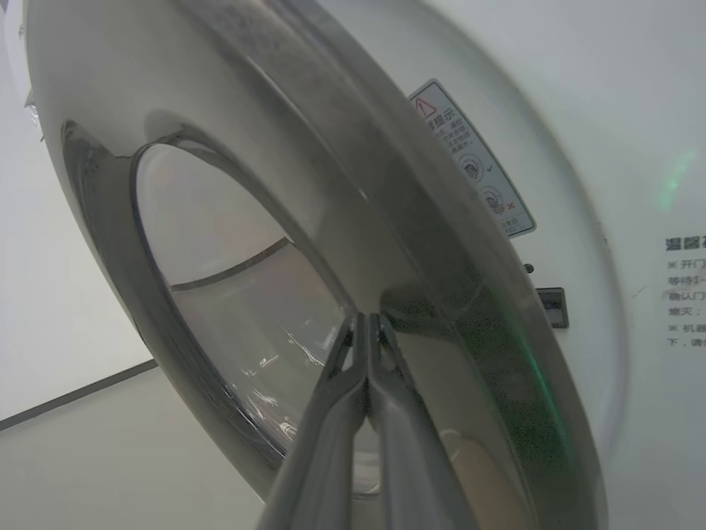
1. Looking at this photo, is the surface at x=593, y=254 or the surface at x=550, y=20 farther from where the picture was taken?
surface at x=593, y=254
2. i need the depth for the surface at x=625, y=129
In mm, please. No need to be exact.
104
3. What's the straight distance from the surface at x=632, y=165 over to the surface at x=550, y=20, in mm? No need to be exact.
50
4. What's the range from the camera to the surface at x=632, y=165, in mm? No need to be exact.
107
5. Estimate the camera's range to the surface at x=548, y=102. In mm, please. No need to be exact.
113
